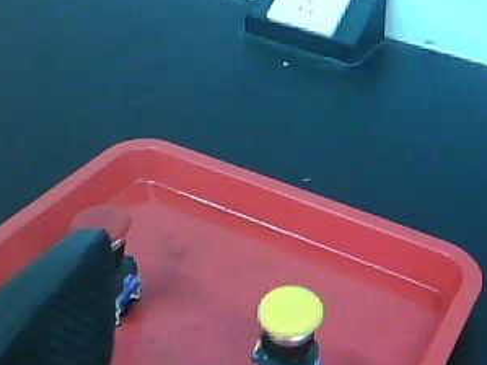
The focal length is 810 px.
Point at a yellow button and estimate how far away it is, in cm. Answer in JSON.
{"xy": [290, 312], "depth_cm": 47.4}
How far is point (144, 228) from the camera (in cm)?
64.3
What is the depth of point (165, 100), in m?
0.820
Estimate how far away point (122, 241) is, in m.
0.541
